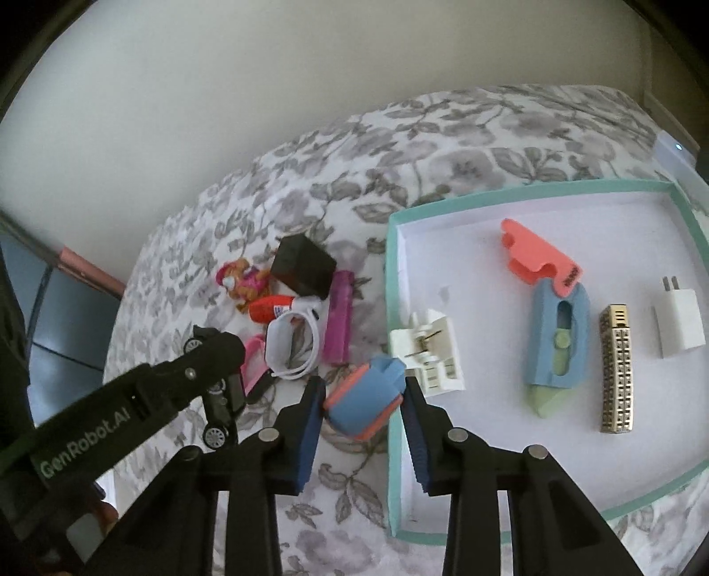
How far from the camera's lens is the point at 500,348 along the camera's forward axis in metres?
0.161

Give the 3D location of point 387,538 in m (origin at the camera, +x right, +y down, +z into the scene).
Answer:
(0.020, 0.161, 0.144)

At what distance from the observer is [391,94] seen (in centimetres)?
33.7

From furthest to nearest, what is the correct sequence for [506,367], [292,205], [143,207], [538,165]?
[143,207] > [292,205] > [538,165] > [506,367]

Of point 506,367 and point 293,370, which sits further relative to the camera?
point 293,370

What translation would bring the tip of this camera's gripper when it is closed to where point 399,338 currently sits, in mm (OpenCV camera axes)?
(21, -22, 19)

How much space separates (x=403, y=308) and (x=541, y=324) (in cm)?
9.9

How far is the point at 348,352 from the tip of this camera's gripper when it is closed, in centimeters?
8.4

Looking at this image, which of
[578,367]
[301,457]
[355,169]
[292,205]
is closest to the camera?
[301,457]

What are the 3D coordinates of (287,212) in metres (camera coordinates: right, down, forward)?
(-0.090, -0.125, 0.315)

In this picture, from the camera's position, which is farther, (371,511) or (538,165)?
(538,165)

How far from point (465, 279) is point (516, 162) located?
0.452 ft

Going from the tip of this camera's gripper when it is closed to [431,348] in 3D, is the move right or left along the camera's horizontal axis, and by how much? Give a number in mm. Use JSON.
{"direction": "right", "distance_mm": 37}

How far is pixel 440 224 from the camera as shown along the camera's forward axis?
208 millimetres

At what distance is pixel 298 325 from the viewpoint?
24.5 cm

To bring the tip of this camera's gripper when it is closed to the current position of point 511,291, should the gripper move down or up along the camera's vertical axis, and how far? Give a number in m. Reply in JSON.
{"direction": "up", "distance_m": 0.051}

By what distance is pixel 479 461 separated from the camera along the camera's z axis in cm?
6.3

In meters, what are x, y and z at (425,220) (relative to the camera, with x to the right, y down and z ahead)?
(0.053, -0.073, 0.205)

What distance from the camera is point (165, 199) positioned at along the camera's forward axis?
573 mm

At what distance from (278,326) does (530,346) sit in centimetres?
18.5

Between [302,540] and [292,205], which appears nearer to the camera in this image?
[302,540]

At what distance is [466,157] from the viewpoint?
222mm

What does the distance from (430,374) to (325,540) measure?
0.533 ft

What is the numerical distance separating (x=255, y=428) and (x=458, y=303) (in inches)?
8.16

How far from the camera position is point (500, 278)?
17.7 cm

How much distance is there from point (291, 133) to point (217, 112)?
16.5 centimetres

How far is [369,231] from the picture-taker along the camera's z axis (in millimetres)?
247
